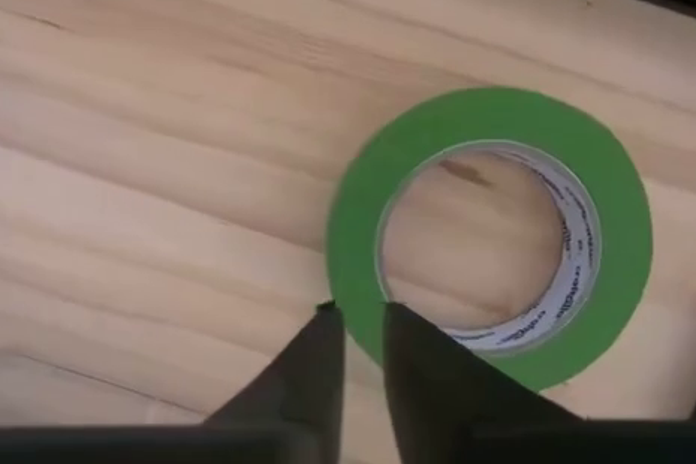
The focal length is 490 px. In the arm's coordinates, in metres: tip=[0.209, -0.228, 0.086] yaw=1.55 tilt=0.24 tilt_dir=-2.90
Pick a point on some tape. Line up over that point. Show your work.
Tape: at (508, 123)
Where the gripper would land: (362, 277)
Offset right in the picture ≈ 0.047 m
Offset up in the picture ≈ 0.051 m
Picture right, in the arm's axes = (cos(yaw), sin(yaw)) = (cos(1.55), sin(1.55)) = (0.021, 1.000)
Picture up, in the arm's axes = (-sin(yaw), cos(yaw)) = (-1.000, 0.021)
Move = offset right * picture right + offset up * picture up = 0.047 * (0.021, 1.000) + 0.051 * (-1.000, 0.021) = (-0.050, 0.048) m
New position = tip + move = (0.209, -0.228) + (-0.050, 0.048) = (0.159, -0.180) m
Length of the move = sqrt((-0.050)^2 + 0.048^2) = 0.069 m
Lined up to begin with (within 0.02 m)? 0.069 >= 0.02, so no
